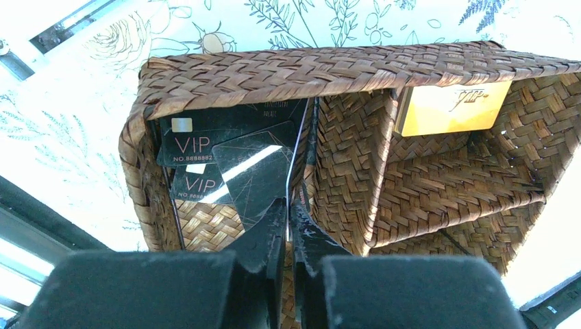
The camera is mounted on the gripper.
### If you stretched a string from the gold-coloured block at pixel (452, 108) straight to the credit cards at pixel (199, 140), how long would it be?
17.4 centimeters

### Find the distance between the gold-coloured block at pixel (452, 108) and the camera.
20.7 centimeters

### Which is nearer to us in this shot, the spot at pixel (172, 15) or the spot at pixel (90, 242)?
The spot at pixel (172, 15)

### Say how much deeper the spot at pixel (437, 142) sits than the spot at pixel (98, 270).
22.5 centimeters

